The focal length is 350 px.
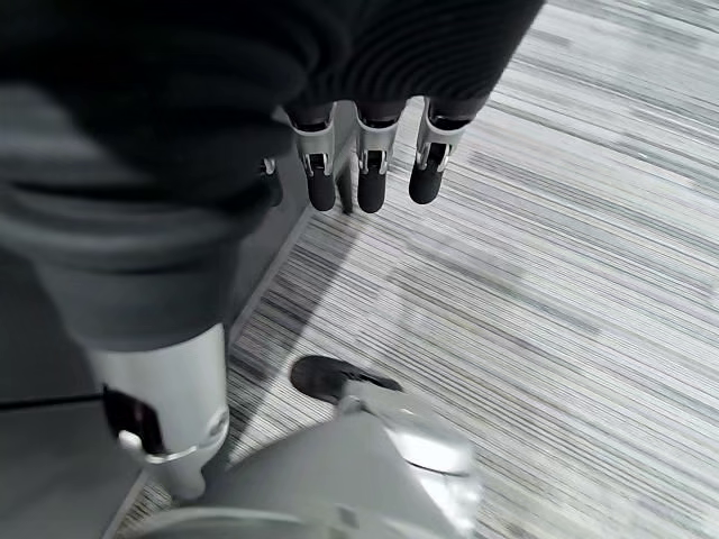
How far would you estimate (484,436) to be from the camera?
0.52 meters

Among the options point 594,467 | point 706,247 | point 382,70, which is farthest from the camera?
point 706,247

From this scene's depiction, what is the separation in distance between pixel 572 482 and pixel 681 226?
17.13 inches

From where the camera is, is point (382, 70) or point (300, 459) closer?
point (382, 70)

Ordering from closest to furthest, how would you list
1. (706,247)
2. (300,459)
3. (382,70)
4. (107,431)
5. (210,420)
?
1. (382,70)
2. (210,420)
3. (300,459)
4. (107,431)
5. (706,247)

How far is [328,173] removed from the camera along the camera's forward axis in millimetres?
175

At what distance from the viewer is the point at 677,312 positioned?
53.4cm

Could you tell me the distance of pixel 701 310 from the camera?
0.53m

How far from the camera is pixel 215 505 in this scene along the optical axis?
0.11 meters

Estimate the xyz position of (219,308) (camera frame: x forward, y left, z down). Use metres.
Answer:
(0.079, 0.027, 0.005)

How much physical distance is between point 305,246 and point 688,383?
2.012 feet

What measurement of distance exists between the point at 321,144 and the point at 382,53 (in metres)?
0.09

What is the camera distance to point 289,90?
0.06 metres

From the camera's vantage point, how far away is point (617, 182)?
0.60m

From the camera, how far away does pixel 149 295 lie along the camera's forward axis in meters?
0.06

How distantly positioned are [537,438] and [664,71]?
0.70 meters

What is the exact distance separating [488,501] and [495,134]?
598 millimetres

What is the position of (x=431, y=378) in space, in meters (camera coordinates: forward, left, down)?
(0.548, -0.141, 0.145)

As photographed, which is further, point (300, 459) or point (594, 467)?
point (594, 467)

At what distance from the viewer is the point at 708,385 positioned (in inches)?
19.82

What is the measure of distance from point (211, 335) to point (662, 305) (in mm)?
689

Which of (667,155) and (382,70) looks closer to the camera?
(382,70)

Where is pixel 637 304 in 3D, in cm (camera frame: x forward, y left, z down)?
(54.3, -45.3, 3.1)
